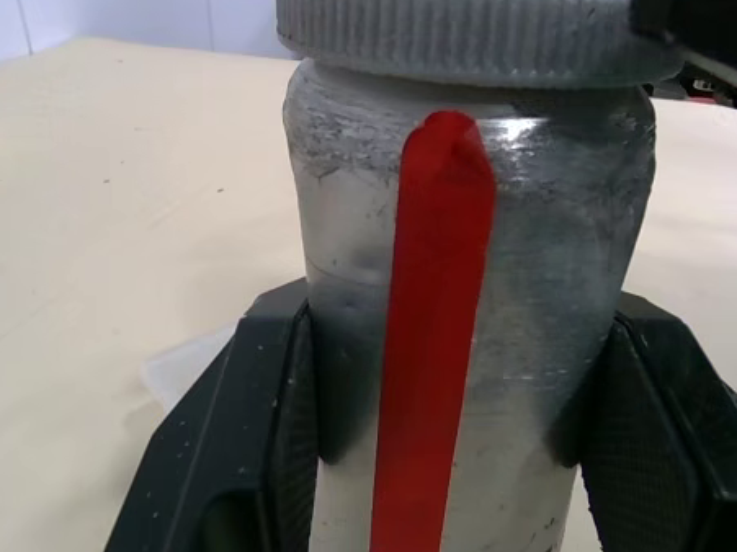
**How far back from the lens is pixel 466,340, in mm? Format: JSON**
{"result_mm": 68}

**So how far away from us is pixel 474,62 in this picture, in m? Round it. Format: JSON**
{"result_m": 0.06}

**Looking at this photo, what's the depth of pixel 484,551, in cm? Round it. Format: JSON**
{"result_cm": 8}

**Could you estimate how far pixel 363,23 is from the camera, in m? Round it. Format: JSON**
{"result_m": 0.06}

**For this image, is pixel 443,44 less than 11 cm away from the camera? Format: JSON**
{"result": true}

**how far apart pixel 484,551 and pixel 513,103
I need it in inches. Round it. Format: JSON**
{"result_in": 2}

